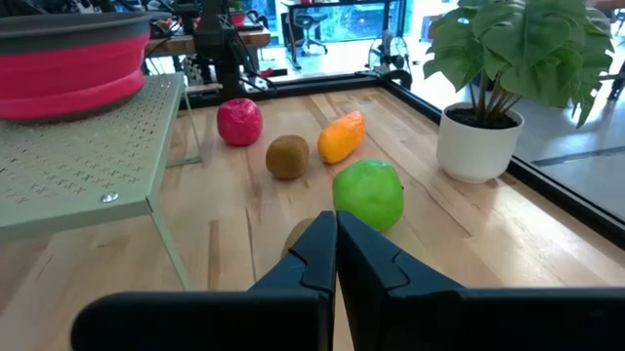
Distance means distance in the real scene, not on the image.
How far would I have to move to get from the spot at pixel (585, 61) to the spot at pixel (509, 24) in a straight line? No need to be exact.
roughly 8 centimeters
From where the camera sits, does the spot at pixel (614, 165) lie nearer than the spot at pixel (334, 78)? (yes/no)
no
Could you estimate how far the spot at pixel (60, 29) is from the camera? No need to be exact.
roughly 24 centimeters
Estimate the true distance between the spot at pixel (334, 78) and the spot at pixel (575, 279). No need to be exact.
roughly 65 centimeters
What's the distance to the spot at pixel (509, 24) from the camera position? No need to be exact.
roughly 28 centimeters
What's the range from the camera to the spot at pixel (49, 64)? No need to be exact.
roughly 25 centimeters
